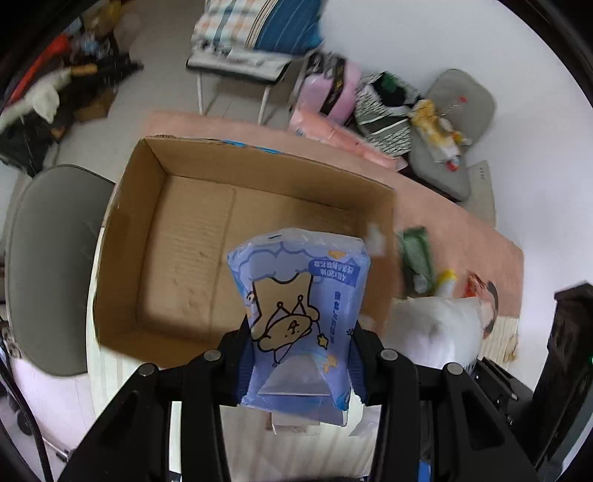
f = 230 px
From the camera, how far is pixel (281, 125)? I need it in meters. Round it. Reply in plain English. Along the camera's viewing axis, pixel (281, 125) is 1.14m out.
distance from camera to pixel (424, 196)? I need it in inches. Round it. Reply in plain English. Seen from the camera, pixel (424, 196) lies at a depth of 16in.
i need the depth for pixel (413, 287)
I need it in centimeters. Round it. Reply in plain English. Looking through the camera, pixel (413, 287) is about 38cm away.
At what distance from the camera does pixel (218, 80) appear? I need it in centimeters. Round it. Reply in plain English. From where the picture was taken, pixel (218, 80) is about 109cm away.
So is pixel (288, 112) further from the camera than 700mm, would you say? yes
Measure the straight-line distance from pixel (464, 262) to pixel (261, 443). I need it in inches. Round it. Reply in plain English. Pixel (464, 262) and pixel (261, 443) sit about 22in from each other.
